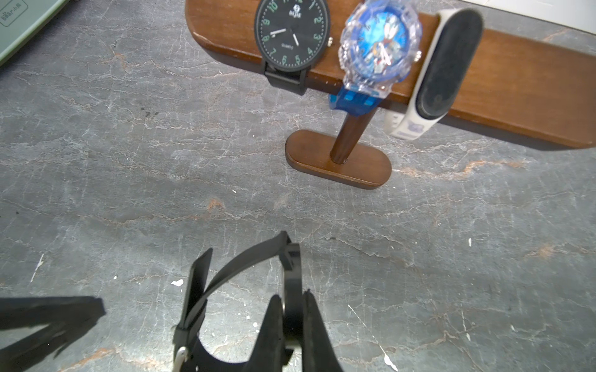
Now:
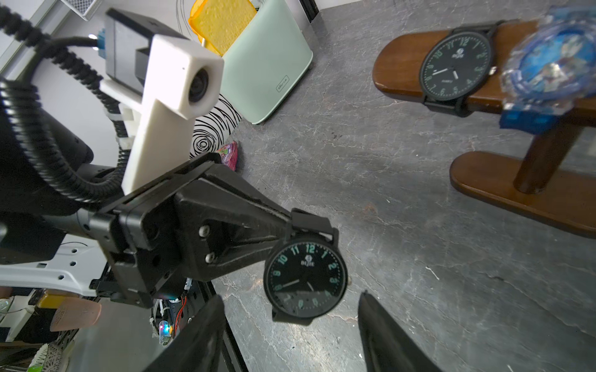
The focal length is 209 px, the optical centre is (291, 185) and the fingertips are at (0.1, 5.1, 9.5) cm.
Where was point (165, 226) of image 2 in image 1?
out of view
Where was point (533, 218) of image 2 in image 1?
[343, 182]
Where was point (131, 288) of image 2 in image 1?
out of view
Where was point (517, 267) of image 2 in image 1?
[341, 224]
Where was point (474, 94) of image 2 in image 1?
[315, 68]
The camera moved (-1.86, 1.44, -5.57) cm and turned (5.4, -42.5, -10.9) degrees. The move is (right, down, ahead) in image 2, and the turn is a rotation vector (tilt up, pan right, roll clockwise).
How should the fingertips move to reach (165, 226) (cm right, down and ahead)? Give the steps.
Same point in image 1: out of view, so can't triangulate
Depth by eye ≈ 11.8 cm
Right of the camera = (x - centre x) · depth / focal length = (165 - 291) · 11.8 / 209 = -7.1 cm
Down from the camera = (y - centre y) · depth / focal length = (226 - 185) · 11.8 / 209 = 2.3 cm
From the fingertips = (right, down, depth) - fingertips = (-7.1, 2.3, 11.8) - (0.1, 5.1, 9.5) = (-7.2, -2.8, 2.3) cm
Between the fingers? no
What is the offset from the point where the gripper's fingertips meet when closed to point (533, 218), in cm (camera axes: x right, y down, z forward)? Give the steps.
Same point in image 1: (343, 182)
Lens distortion: small
Without the rotation = (343, 182) rotated by (-5.4, 42.5, 10.9) degrees = (603, 249)
Disparity in x = 603 - 533 = 70 px
Pixels from centre = 603 - 291 = 312 px
Depth = (focal length · move right - pixels from centre · move ahead) / disparity = (209 · (-1.86) - 312 · (-5.57)) / 70 = (-388.74 - (-1737.84)) / 70 = 1349.1 / 70 = 19.3 cm
Right of the camera ≈ 22.4 cm
Down from the camera ≈ 2.8 cm
From the fingertips = (right, down, depth) - fingertips = (22.4, 2.8, 19.3) - (0.1, 5.1, 9.5) = (22.3, -2.3, 9.8) cm
Between the fingers? no
